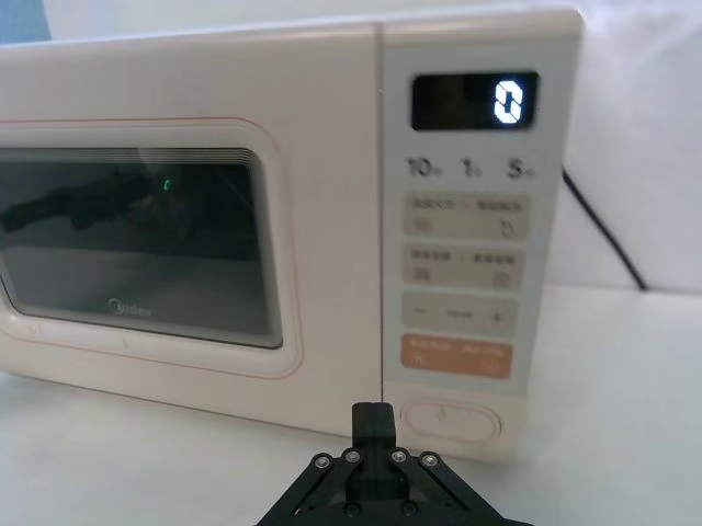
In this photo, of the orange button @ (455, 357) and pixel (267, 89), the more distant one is the orange button @ (455, 357).
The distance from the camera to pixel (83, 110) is 9.0 inches.
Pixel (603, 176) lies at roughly 18.0 inches from the camera.
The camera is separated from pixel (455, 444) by 10.5 inches.
